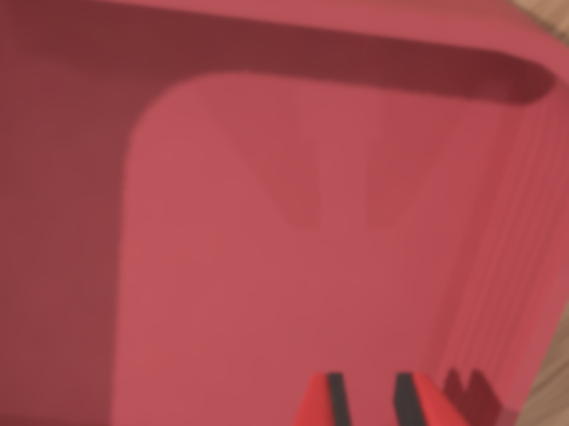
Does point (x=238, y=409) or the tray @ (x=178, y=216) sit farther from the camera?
point (x=238, y=409)
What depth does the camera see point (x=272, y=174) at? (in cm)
12.4
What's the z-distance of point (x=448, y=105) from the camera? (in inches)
4.7
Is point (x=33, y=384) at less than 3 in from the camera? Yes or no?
No
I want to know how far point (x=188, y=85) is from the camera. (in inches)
4.5
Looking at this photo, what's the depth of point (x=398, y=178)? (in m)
0.126
